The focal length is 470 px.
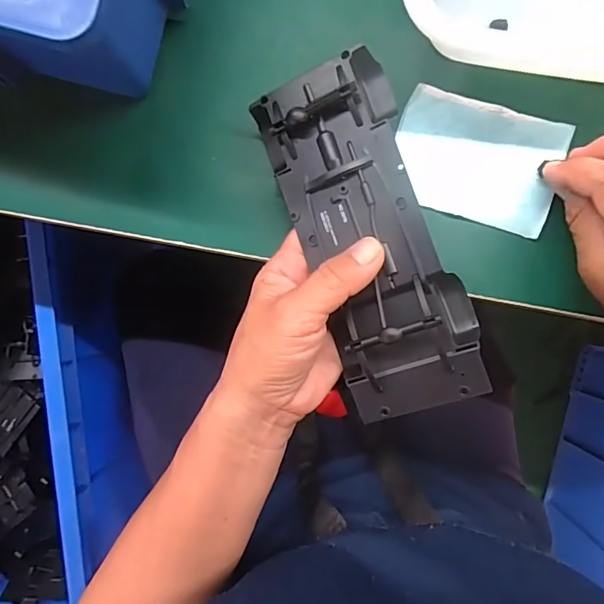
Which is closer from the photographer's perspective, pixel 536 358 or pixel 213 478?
pixel 213 478

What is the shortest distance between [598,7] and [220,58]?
237 mm

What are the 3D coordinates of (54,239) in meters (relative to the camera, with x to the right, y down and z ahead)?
(-0.257, -0.065, 0.484)

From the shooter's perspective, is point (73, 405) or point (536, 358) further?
point (536, 358)

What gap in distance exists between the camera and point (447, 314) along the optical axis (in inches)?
10.02

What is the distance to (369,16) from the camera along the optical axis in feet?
0.953

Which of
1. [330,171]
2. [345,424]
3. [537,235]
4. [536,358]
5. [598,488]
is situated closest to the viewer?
[330,171]

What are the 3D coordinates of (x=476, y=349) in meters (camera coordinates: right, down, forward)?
(0.089, 0.024, 0.238)

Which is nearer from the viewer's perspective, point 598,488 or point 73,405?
point 73,405

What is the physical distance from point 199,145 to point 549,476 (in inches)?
41.34

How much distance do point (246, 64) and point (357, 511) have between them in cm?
32.4

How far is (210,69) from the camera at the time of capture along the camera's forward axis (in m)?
0.298

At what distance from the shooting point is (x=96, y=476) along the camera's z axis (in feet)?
1.739

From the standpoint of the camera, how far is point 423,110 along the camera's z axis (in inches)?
11.30

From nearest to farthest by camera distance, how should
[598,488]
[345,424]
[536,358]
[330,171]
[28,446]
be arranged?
[330,171] → [345,424] → [28,446] → [598,488] → [536,358]

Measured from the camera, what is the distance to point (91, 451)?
1.726 feet

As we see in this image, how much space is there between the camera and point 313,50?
292 millimetres

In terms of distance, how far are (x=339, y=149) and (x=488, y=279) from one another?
0.408ft

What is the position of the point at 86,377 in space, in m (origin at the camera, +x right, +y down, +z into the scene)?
(-0.247, 0.087, 0.534)

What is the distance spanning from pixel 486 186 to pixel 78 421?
46.5 cm

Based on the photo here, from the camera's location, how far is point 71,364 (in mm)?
509

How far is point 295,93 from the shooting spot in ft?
0.855

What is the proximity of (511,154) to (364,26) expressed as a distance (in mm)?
122
